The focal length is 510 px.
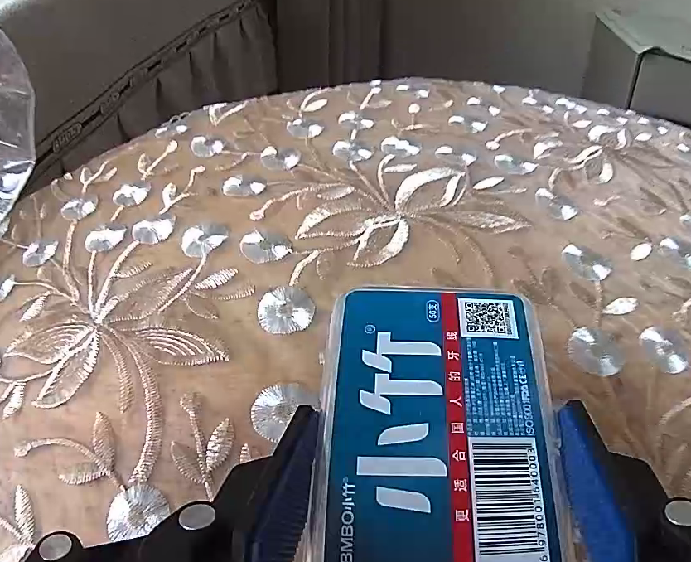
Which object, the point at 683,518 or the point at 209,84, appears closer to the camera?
the point at 683,518

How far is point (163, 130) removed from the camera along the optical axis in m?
0.330

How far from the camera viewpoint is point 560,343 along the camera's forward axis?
186 mm

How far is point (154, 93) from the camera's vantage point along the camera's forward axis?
536mm

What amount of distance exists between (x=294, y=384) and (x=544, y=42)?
132.7 centimetres

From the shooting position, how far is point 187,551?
0.069m

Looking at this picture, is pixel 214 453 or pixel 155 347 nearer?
pixel 214 453

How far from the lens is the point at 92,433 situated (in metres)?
0.168

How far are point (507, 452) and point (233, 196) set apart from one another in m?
0.210

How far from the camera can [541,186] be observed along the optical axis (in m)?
0.265

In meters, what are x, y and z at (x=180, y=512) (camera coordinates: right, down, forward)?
(-0.030, 0.039, 0.078)

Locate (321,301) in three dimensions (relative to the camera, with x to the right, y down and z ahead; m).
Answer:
(-0.010, 0.008, 0.210)

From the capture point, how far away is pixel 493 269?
218mm

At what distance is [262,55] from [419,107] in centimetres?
58.6

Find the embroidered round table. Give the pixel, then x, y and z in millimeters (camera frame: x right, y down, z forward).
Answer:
[442, 164], at (54, -67, 282)

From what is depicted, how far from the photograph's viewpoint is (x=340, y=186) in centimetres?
26.9

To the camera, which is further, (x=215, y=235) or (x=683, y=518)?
(x=215, y=235)

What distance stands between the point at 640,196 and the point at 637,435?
0.539 ft
